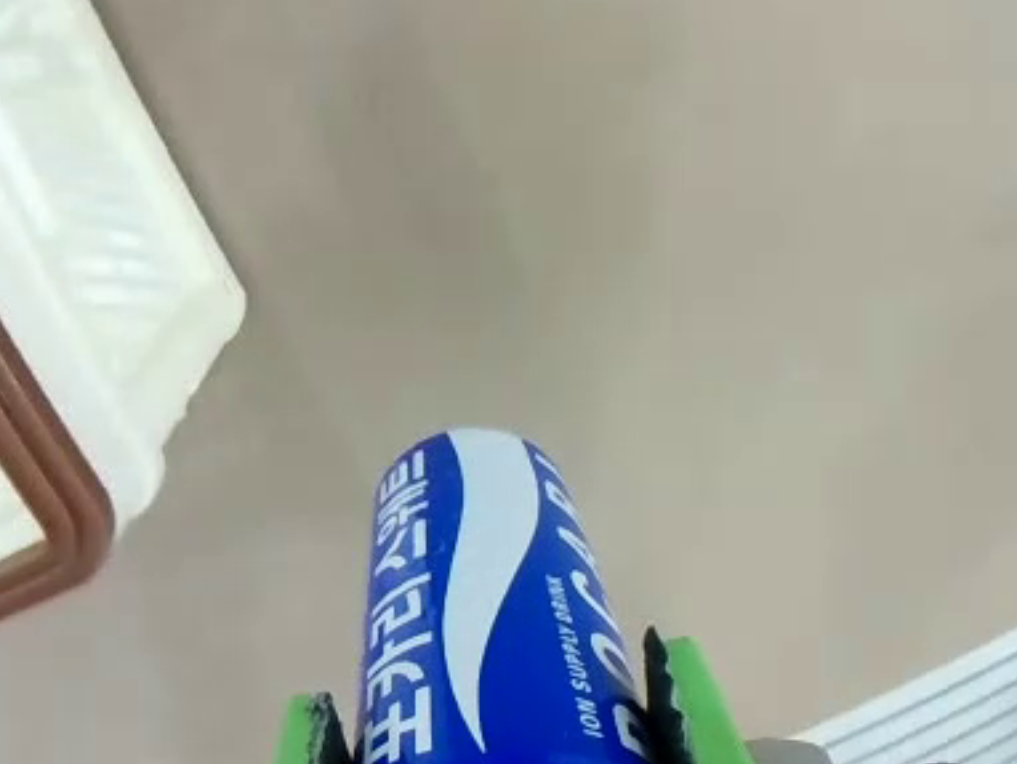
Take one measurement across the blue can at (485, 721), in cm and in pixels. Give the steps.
True size ≈ 4.1 cm
Edges: (358, 717), (640, 726)
Size in the image = √((640 − 358)² + (726 − 717)²) = 282 px
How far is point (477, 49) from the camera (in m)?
0.355
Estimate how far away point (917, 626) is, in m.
0.483
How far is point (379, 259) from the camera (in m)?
0.389
